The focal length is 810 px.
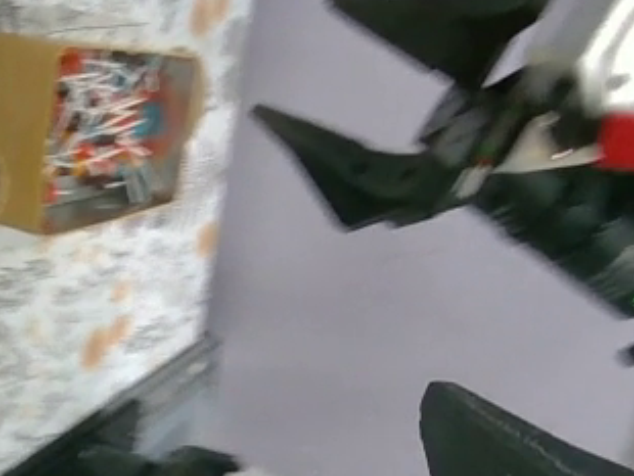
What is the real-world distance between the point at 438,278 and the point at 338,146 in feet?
1.626

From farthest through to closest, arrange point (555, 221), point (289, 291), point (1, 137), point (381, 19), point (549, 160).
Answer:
1. point (289, 291)
2. point (1, 137)
3. point (381, 19)
4. point (555, 221)
5. point (549, 160)

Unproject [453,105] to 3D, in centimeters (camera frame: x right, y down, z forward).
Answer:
(6.5, -6.5, 41.7)

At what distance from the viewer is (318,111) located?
0.857 meters

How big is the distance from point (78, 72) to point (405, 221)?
26.4cm

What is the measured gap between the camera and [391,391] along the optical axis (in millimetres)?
892

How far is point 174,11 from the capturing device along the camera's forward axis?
0.659 metres

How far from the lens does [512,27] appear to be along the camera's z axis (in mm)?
382

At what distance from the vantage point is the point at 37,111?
444 millimetres

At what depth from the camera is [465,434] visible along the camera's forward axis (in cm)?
13.0

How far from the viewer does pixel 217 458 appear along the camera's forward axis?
65.8 centimetres

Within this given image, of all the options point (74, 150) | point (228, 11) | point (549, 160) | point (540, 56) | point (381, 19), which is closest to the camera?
point (540, 56)

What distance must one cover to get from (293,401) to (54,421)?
357 millimetres

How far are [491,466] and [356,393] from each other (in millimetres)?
800

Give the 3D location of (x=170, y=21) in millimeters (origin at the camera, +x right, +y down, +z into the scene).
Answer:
(-120, -177, 659)

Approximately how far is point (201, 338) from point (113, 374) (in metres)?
0.210

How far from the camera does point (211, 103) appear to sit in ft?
2.535

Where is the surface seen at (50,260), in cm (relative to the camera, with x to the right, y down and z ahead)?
(-19.5, 1.6, 56.6)

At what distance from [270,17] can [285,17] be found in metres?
0.015

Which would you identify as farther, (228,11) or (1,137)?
(228,11)

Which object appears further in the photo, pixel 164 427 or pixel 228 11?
pixel 164 427

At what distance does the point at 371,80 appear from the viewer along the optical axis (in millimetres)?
837

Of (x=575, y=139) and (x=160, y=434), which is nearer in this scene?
(x=575, y=139)
